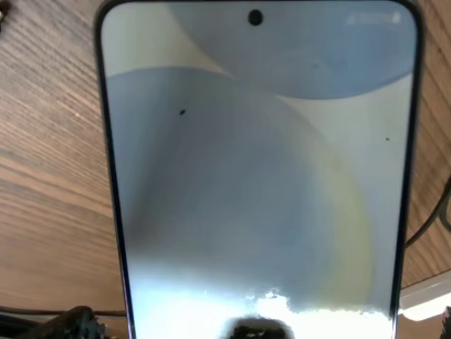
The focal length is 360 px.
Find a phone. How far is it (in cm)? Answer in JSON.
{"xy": [259, 90], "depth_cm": 7.6}
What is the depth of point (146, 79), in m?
0.076
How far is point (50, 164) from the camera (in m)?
0.202
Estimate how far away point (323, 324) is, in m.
0.094
